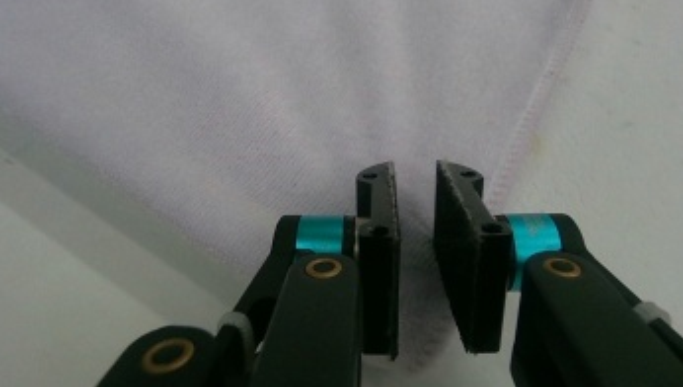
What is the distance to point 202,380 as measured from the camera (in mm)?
52

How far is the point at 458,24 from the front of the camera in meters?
0.164

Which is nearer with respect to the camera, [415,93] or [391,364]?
[391,364]

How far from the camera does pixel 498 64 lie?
0.154 metres

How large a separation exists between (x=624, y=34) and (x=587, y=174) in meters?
0.079

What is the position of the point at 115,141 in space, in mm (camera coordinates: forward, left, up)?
(132, 67, 16)

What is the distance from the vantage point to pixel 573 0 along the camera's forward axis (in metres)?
0.176

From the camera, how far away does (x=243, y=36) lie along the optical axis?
157mm

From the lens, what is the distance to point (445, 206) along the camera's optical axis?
0.092 metres

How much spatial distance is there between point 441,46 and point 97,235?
12.8 centimetres

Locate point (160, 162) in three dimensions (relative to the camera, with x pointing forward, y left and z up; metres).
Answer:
(0.128, 0.052, 0.009)

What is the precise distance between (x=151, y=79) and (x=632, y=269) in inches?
6.25

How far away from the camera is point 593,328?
53 mm

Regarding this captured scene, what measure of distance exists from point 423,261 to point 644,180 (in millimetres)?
86

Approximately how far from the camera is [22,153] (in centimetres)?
12.9

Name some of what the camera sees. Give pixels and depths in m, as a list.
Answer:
- towel (279,76): 0.147 m

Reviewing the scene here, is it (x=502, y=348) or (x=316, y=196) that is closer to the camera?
(x=502, y=348)
